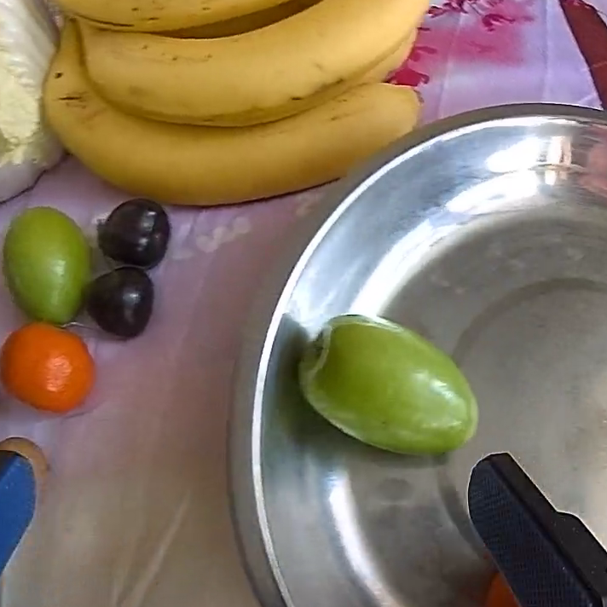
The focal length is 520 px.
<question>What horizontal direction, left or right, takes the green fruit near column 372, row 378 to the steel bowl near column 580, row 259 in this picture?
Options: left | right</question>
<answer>right</answer>
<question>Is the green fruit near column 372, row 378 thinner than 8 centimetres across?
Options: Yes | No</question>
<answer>Yes</answer>
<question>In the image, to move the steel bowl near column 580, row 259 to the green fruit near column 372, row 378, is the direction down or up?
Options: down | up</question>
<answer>down</answer>
